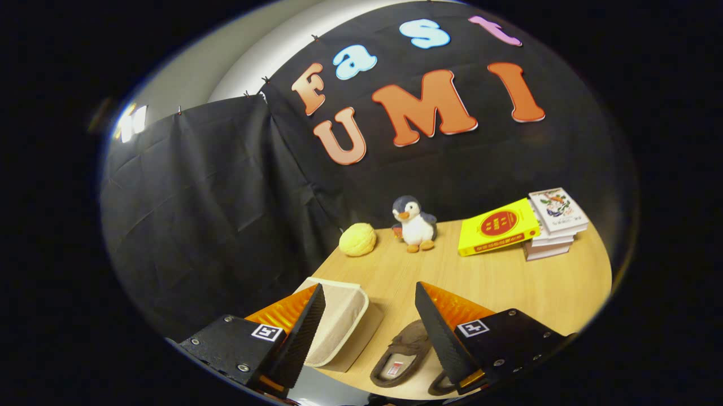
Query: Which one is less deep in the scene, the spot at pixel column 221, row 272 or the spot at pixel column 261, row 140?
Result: The spot at pixel column 221, row 272.
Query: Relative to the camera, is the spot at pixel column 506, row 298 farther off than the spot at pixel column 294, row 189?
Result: No.
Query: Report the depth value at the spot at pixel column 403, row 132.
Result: 73 centimeters.
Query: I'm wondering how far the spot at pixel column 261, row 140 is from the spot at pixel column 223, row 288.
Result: 105 centimeters.
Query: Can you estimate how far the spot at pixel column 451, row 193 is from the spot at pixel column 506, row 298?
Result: 57 centimeters.
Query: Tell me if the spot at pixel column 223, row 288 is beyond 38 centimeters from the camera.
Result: Yes.
